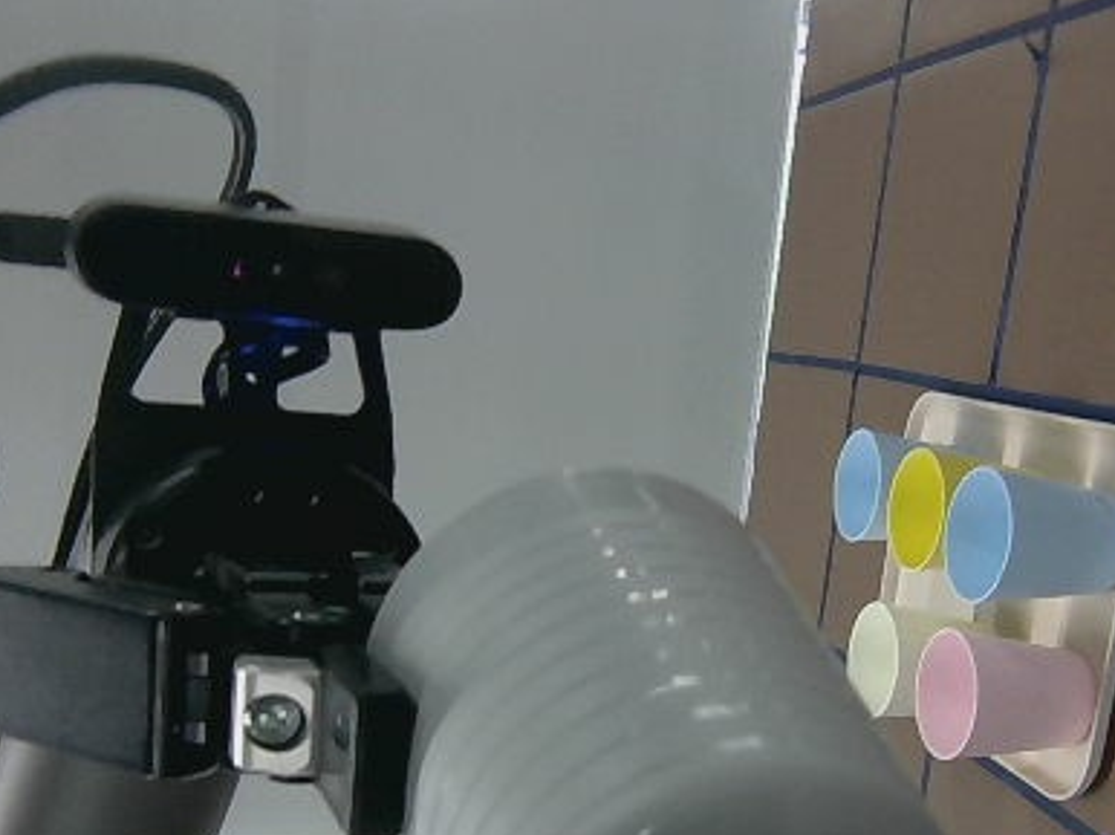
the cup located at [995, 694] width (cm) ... 6.4
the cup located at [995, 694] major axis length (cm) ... 10.2
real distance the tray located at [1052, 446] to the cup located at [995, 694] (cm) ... 18.1
